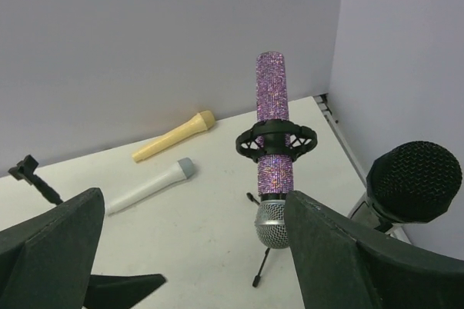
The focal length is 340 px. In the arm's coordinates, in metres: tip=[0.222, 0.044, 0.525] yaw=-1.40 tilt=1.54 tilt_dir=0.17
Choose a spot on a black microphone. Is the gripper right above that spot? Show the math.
Black microphone: pixel (415, 172)
Where the gripper would land: below the picture
Gap right in the picture: about 0.120 m
Gap up in the picture: about 0.031 m
Picture right, in the arm's axes = (cos(yaw), sin(yaw)) = (cos(-1.40), sin(-1.40)) = (0.170, -0.985)
Picture up, in the arm's axes = (-sin(yaw), cos(yaw)) = (0.985, 0.170)
Move = gap right * picture right + gap up * picture up = 0.120 * (0.170, -0.985) + 0.031 * (0.985, 0.170) = (0.051, -0.113) m
Target = tip + move = (0.222, 0.044) + (0.051, -0.113) = (0.273, -0.069) m
Length of the move = sqrt(0.051^2 + (-0.113)^2) = 0.124 m
Lined up (within 0.02 m)? 0.124 >= 0.02, so no
